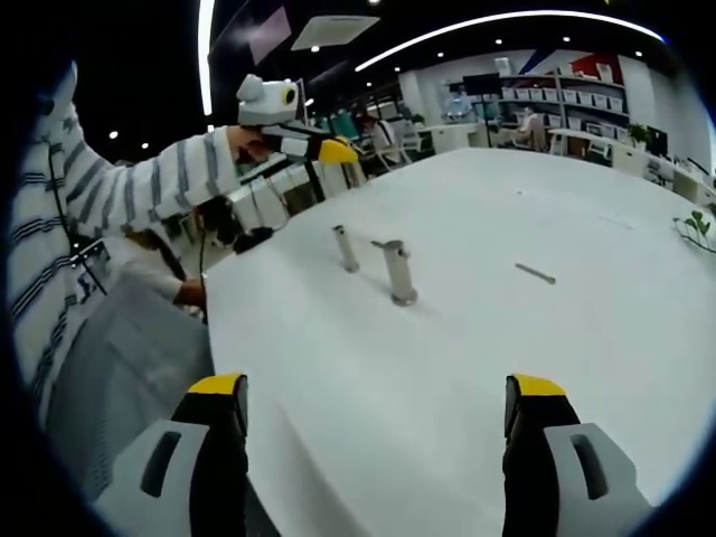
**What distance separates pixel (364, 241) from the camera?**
384 millimeters.

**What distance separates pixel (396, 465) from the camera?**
114 millimeters.

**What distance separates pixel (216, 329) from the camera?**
286 millimeters.

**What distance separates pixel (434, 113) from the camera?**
4442 millimeters.

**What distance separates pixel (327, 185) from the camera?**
2061 millimeters.

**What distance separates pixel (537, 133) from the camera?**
2717 millimeters.

